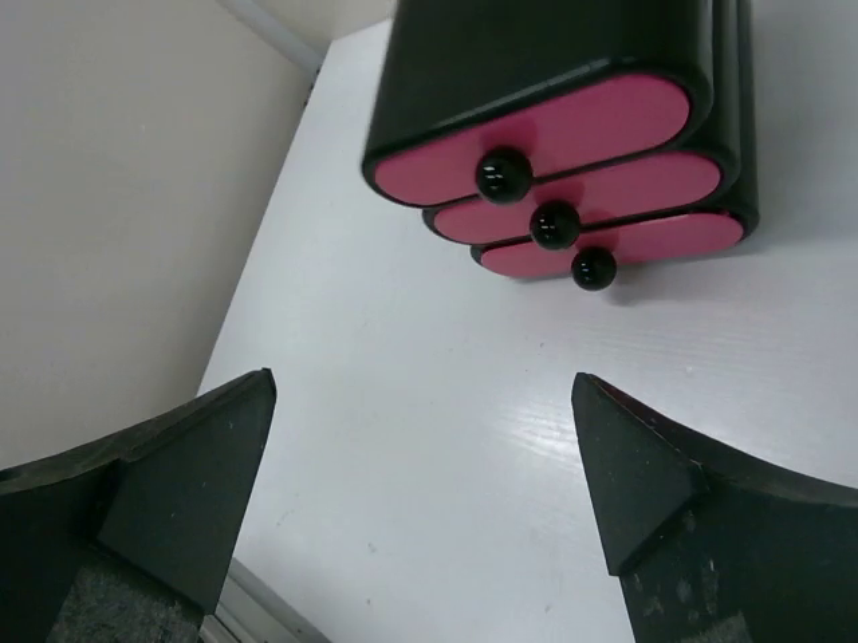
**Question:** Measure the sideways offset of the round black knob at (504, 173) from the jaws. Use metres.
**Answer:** right: 0.035 metres

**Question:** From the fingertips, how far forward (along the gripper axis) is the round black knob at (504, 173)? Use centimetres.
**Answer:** about 13.3 centimetres

